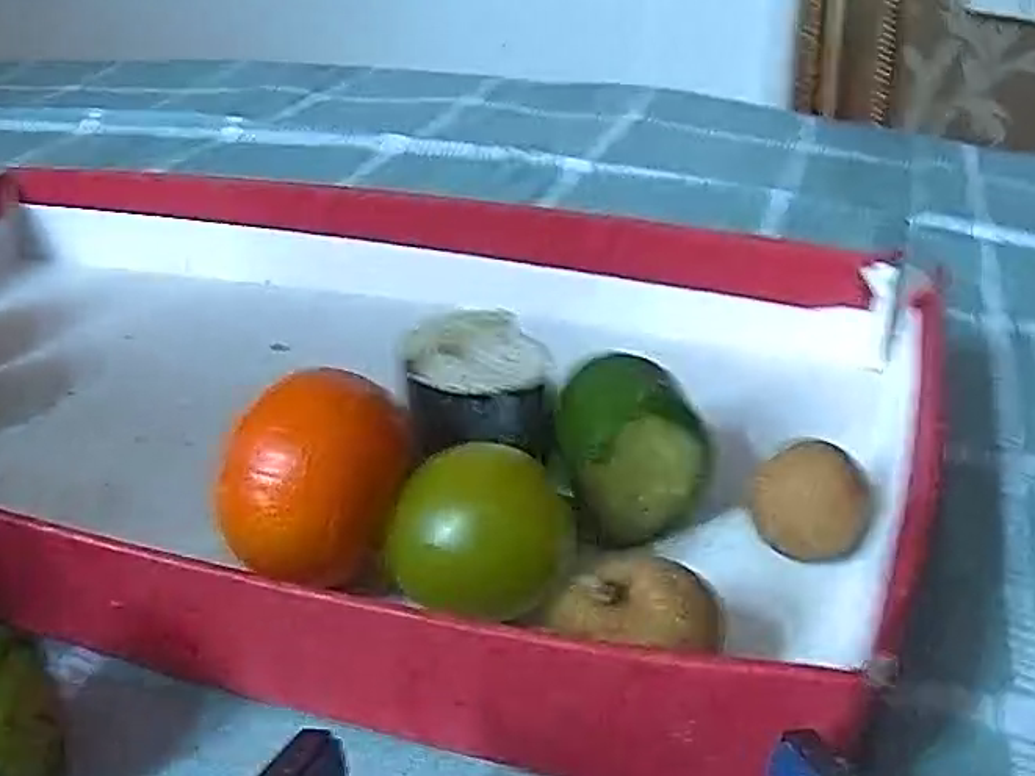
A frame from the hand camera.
(1) Were the photo printed and hung upside down on a wall, which of the small brown fruit at (633, 604) or the larger orange at (310, 473) would be seen nearer the ceiling?
Solution: the small brown fruit
(2) Suppose a sheet of paper hides the photo's right half. Would most of the round tan fruit at (811, 499) be hidden?
Solution: yes
(3) Suppose you trimmed away the left half of the picture. Would most of the round tan fruit at (811, 499) remain?
Solution: yes
(4) Suppose the larger orange at (310, 473) gets packed so it sits right over the small brown fruit at (633, 604). In the photo, does the larger orange at (310, 473) move right or left?
Solution: right
(5) If the image is cropped to the columns between its left edge and the larger orange at (310, 473)'s center, is the small brown fruit at (633, 604)'s center inside the crop?
Solution: no
